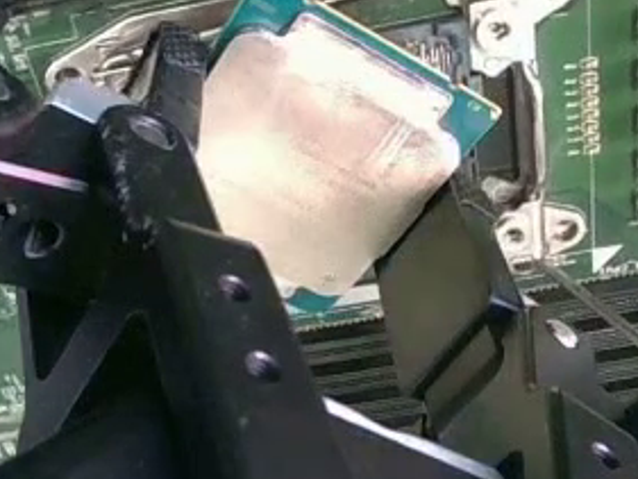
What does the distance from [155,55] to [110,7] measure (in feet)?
0.137

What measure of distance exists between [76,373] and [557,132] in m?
0.124

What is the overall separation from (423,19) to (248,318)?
104 mm

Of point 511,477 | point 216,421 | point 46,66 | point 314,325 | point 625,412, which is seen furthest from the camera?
point 314,325

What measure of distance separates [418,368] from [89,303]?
0.051 meters

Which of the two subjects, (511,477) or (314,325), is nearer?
(511,477)

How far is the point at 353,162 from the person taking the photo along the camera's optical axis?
143 millimetres

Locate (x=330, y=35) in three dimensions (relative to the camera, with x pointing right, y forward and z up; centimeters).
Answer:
(0.2, 13.2, 3.0)

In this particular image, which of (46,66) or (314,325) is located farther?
(314,325)

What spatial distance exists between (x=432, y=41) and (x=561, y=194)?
4.8 centimetres

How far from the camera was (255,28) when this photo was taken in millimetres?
130

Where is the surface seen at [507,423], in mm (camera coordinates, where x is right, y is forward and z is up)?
(22, 107, -21)

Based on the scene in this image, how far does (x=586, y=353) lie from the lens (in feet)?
0.404

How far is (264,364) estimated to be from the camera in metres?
0.080

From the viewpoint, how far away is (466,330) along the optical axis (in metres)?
0.129

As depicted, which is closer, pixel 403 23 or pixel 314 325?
pixel 403 23

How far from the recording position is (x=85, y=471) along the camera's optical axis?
0.068 m

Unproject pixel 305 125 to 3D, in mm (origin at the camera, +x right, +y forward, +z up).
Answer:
(-2, 138, 17)

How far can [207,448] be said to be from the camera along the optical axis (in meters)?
0.069

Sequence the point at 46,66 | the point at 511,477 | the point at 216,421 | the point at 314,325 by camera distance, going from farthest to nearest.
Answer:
1. the point at 314,325
2. the point at 46,66
3. the point at 511,477
4. the point at 216,421

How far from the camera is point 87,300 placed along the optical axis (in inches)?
4.23

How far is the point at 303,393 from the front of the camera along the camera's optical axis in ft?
0.256

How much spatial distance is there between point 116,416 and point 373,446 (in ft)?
0.087
